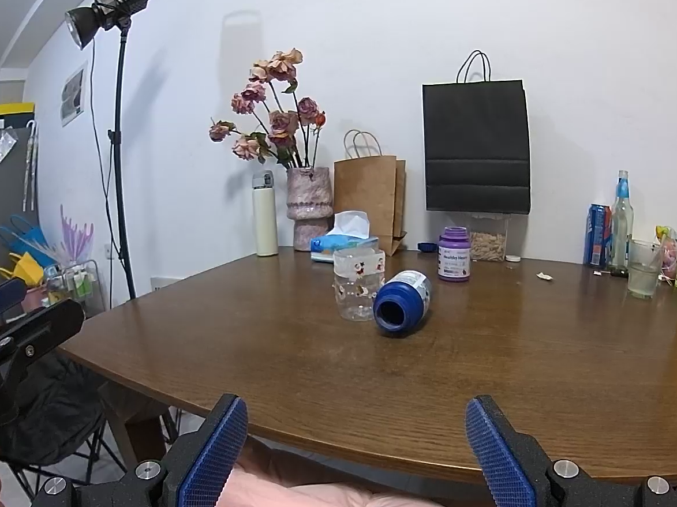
Does a leftward nudge carry the purple jar toward the centre or away from the centre of the image?
Answer: toward the centre
If someone accidentally deleted half the image and the purple jar survived, which half went, right or left?
Answer: left
For the blue cup and the purple jar to be equally far from the camera by moving only the blue cup, should the blue cup go away from the camera or toward the camera?
Answer: away from the camera
If a function returns true when its first argument is nearer the camera, does `check(the purple jar, the blue cup)` return true?
Answer: no
